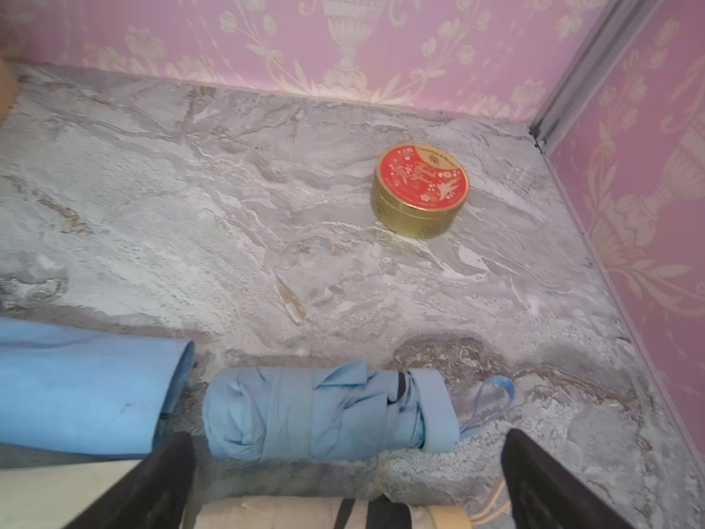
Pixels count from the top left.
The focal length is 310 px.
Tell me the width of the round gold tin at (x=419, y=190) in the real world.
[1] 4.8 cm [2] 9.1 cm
[2]
